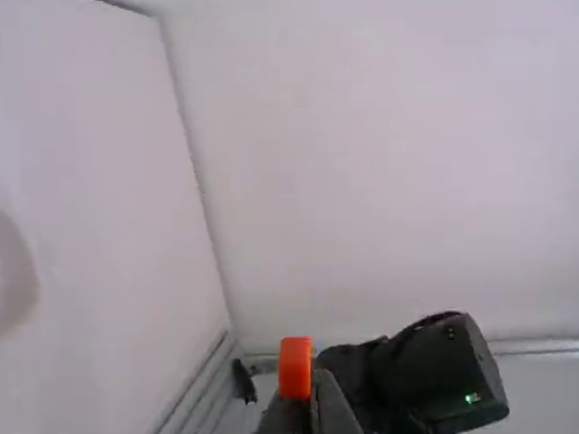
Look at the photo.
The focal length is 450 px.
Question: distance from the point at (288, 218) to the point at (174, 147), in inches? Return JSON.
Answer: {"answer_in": 11.0}

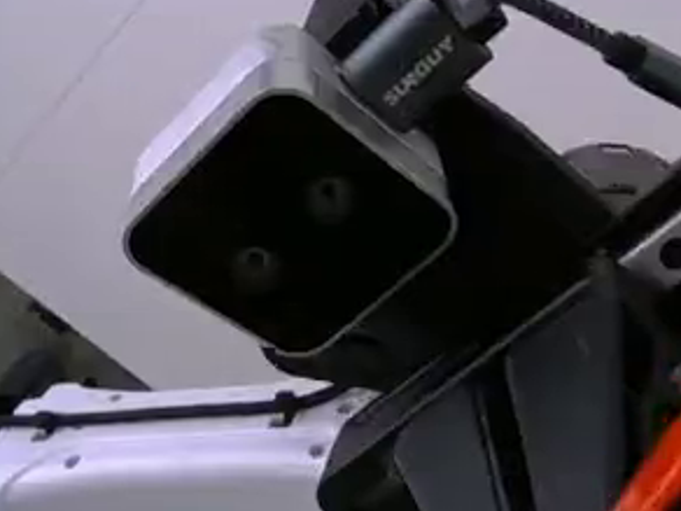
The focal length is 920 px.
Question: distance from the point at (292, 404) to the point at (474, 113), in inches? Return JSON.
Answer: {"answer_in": 7.2}

